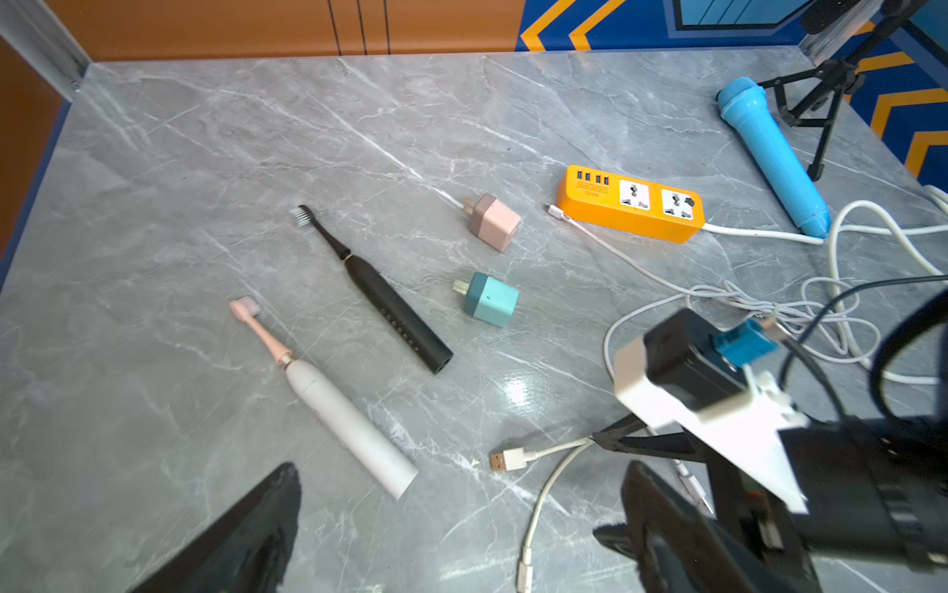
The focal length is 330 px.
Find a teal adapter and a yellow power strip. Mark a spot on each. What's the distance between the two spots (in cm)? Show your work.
Teal adapter: pixel (492, 297), depth ~ 29.7 cm
Yellow power strip: pixel (630, 204), depth ~ 37.0 cm
Difference in the image plane ~ 18.7 cm
Depth difference = 37.0 - 29.7 = 7.3 cm
Total distance = sqrt(difference in the image plane**2 + depth difference**2) = sqrt(18.7**2 + 7.3**2) = 20.1 cm
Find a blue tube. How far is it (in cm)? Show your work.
Position in the image: (742, 100)
Edges: (731, 82), (815, 236)
Size in pixels = sqrt((815 - 731)**2 + (236 - 82)**2) = 175 px
Real size ~ 22.9 cm
Distance = focal length * real size / size in pixels = 330 * 22.9 / 175 = 43.2 cm
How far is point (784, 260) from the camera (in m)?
0.398
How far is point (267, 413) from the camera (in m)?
0.280
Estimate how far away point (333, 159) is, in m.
0.393
